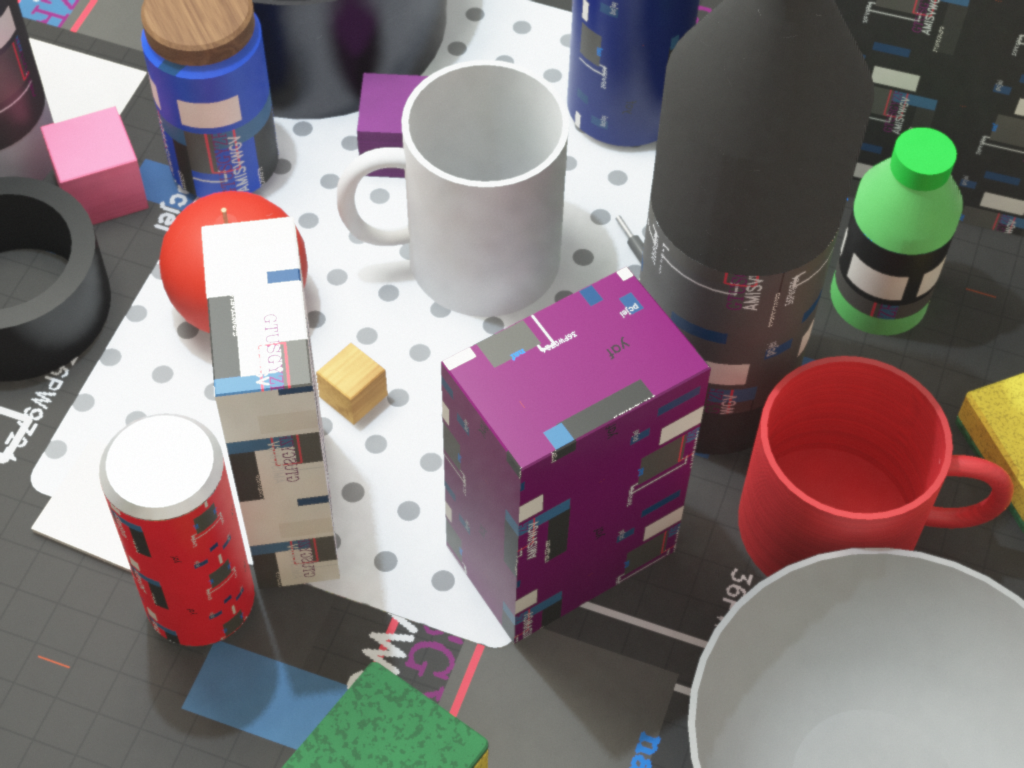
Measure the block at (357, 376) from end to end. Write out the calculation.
True size ≈ 3.4 cm
Endpoints: (329, 405), (374, 360)
Apparent size = √((374 − 329)² + (405 − 360)²) = 64 px
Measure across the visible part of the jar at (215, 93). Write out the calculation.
True size ≈ 6.0 cm
Endpoints: (155, 102), (268, 86)
Apparent size = √((268 − 155)² + (102 − 86)²) = 114 px
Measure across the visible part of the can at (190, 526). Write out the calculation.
True size ≈ 5.0 cm
Endpoints: (122, 544), (236, 515)
Apparent size = √((236 − 122)² + (544 − 515)²) = 118 px
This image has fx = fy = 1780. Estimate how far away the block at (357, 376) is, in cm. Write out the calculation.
Distance from the camera = focal length × true size / apparent size = 1780 × 3.4 / 64 = 94.6 cm
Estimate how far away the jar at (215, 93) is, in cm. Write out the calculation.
Distance from the camera = focal length × true size / apparent size = 1780 × 6.0 / 114 = 93.7 cm
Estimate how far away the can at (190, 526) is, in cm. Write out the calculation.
Distance from the camera = focal length × true size / apparent size = 1780 × 5.0 / 118 = 75.4 cm
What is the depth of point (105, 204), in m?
0.985
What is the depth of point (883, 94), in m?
0.942
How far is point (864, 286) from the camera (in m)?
0.935
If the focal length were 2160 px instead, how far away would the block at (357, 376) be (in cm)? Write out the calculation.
Distance from the camera = focal length × true size / apparent size = 2160 × 3.4 / 64 = 114.8 cm
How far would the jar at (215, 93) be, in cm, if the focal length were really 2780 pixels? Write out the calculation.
Distance from the camera = focal length × true size / apparent size = 2780 × 6.0 / 114 = 146.3 cm
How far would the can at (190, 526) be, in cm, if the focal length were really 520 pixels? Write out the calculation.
Distance from the camera = focal length × true size / apparent size = 520 × 5.0 / 118 = 22.0 cm
